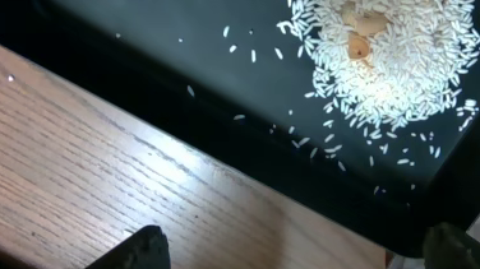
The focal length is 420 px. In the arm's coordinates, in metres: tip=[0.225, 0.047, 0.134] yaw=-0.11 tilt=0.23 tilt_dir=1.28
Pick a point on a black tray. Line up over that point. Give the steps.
Black tray: at (68, 10)
Where the gripper would land: (283, 101)
Error right in the image: about -0.115 m
Error up in the image: about 0.050 m
Image right, in the arm's axes = (cos(yaw), sin(yaw)) = (cos(-0.11), sin(-0.11)) = (0.994, -0.110)
Image up, in the arm's axes = (-sin(yaw), cos(yaw)) = (0.110, 0.994)
Move = error right * image right + error up * image up = -0.115 * (0.994, -0.110) + 0.050 * (0.110, 0.994) = (-0.109, 0.062) m
New position = tip + move = (0.225, 0.047) + (-0.109, 0.062) = (0.116, 0.109) m
Length of the move = sqrt((-0.109)^2 + 0.062^2) = 0.125 m
Lined up already (within 0.02 m)? 0.125 >= 0.02, so no
